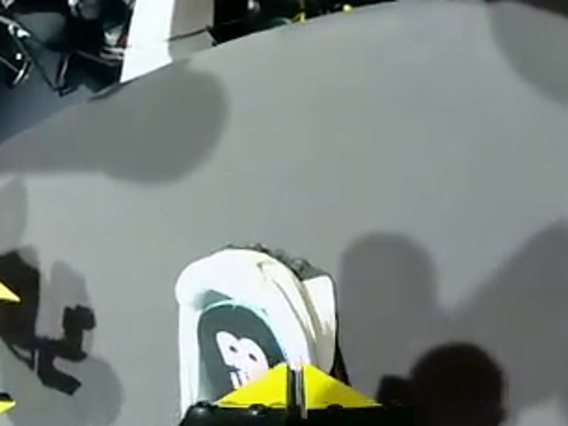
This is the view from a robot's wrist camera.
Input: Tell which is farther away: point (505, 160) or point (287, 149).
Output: point (287, 149)
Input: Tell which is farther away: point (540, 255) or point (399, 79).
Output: point (399, 79)
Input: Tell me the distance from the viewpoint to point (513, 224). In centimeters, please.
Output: 26.8
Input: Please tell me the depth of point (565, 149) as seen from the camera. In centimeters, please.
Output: 26.9
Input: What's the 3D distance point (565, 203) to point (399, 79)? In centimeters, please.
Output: 18.1
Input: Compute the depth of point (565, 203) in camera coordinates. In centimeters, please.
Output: 25.9
